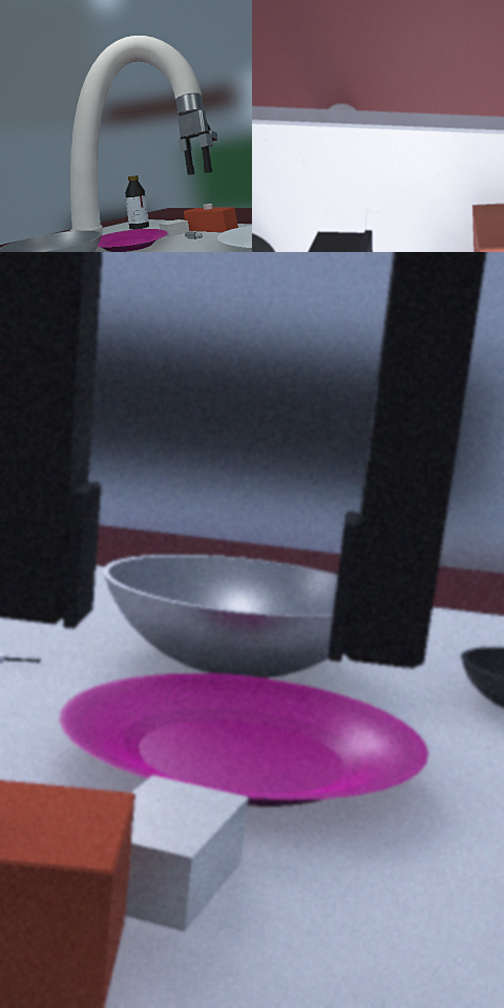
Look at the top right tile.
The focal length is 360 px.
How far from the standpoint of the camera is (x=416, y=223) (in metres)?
0.264

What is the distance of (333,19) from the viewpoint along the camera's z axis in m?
0.820

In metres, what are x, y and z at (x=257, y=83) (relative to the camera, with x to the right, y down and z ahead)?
(-0.279, -0.101, 0.904)

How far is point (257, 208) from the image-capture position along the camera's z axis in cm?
27.7

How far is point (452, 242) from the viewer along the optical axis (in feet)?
0.873

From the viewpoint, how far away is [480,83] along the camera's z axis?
822 mm

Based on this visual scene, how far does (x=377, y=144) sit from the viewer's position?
0.246 metres

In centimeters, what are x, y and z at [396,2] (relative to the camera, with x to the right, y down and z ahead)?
(4.1, -27.2, 78.3)

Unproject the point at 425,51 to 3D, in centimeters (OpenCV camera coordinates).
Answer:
(10.7, -17.0, 81.4)

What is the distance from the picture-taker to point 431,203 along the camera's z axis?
25.7 cm

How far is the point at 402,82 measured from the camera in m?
0.850

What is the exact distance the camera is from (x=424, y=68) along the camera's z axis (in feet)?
2.720
